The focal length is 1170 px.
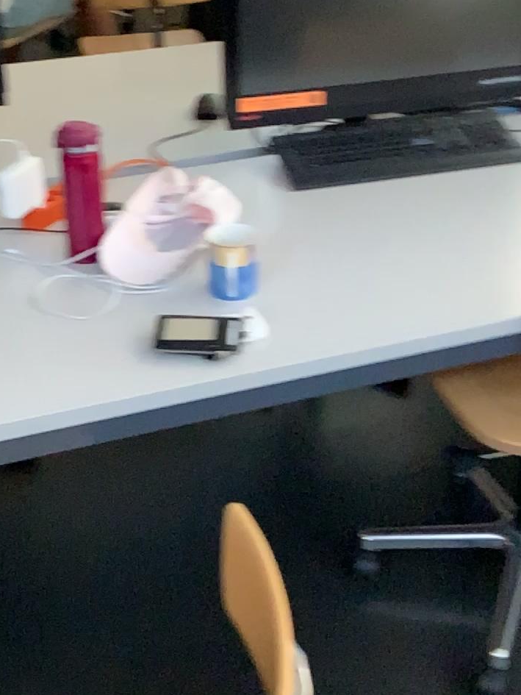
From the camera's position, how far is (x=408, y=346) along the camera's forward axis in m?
1.61

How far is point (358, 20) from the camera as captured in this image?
6.56 feet

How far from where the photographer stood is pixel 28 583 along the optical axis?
223cm

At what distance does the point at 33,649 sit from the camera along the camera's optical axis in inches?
81.7

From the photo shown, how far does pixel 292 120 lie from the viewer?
2109 millimetres

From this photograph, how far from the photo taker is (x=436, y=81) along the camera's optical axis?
219 centimetres

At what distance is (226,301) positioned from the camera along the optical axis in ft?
5.32

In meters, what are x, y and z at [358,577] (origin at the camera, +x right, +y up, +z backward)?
(0.19, -0.43, -2.28)

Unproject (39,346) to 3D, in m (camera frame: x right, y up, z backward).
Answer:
(-0.30, 0.00, -1.58)

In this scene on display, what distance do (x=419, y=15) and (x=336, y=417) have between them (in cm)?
98

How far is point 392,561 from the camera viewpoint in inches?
91.0

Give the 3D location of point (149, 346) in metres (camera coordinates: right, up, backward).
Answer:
(-0.15, 0.00, -1.58)

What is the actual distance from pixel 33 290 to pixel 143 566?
771mm

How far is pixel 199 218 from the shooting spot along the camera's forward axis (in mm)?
1825
